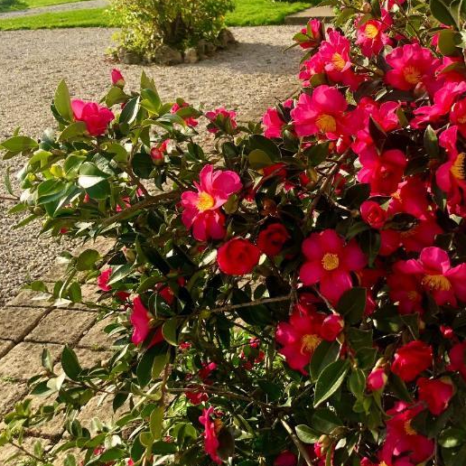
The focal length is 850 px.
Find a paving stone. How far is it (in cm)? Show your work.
Position in the image: (61, 327)
Edge pixels: (27, 336), (95, 318)
Apparent size = sqrt((95 - 27)^2 + (336 - 318)^2) = 70 px
Actual size ≈ 17.0 cm
Distance = focal length * actual size / apparent size = 850 * 17.0 / 70 = 206.4 cm
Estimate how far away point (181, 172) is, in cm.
139.2
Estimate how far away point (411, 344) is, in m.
1.179
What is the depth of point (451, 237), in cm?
124.2
